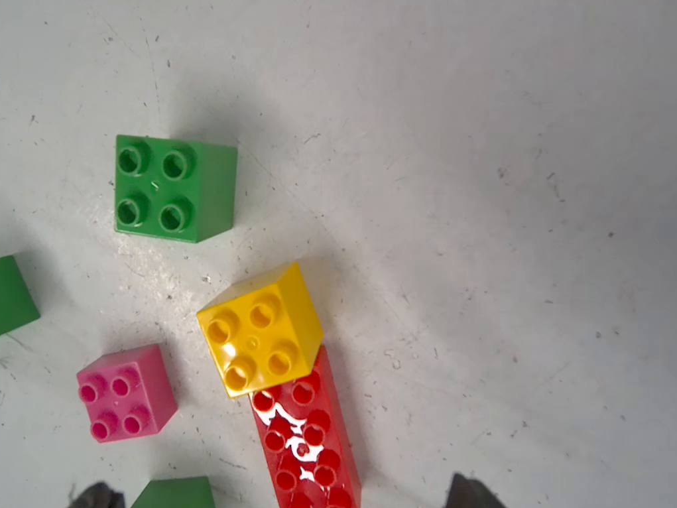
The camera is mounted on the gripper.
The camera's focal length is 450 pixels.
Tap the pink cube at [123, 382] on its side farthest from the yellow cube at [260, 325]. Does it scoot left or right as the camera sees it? right
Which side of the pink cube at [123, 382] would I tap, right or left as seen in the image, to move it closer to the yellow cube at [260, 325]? left
